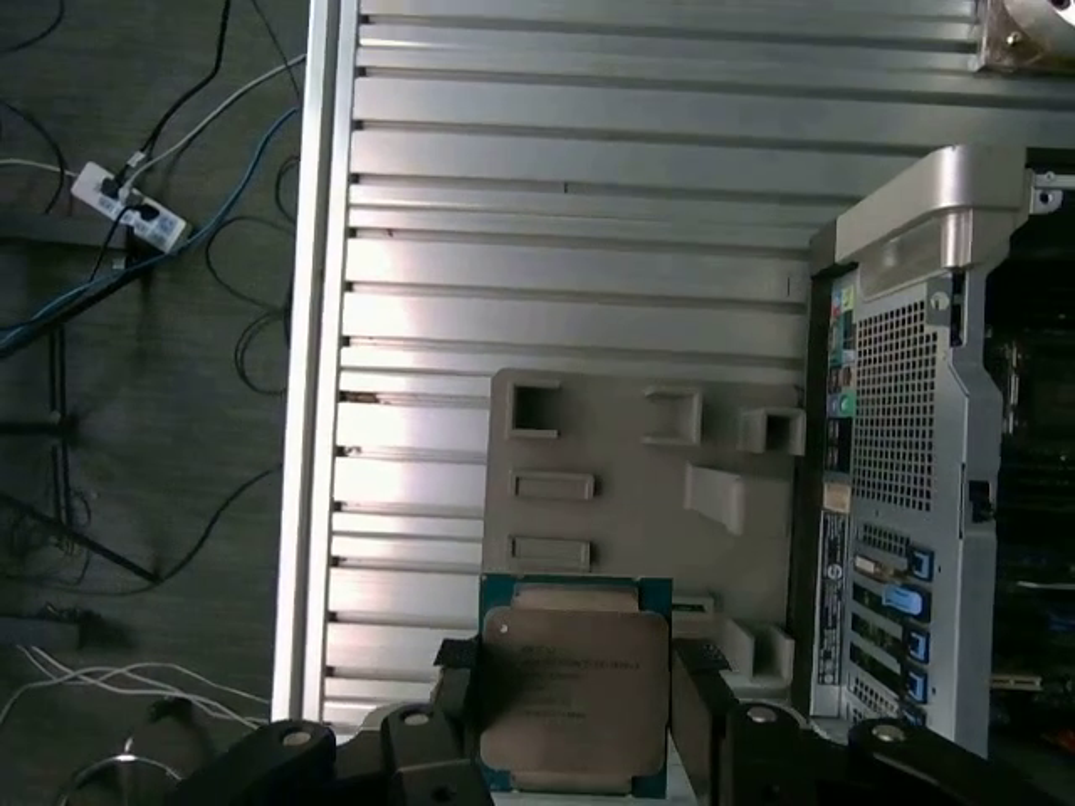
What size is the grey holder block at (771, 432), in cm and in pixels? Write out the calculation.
Real size ≈ 4.3 cm
Opposite edges: (739, 432), (805, 432)
Size in pixels = 805 − 739 = 66 px
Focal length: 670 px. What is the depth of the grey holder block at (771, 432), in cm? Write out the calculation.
Depth = focal length × real size ÷ size in pixels = 670 × 4.3 ÷ 66 = 43.7 cm
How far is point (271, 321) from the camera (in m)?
1.299
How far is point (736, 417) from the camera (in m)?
0.470
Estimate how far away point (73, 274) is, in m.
1.271
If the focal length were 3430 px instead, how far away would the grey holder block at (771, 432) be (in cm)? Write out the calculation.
Depth = focal length × real size ÷ size in pixels = 3430 × 4.3 ÷ 66 = 223.5 cm
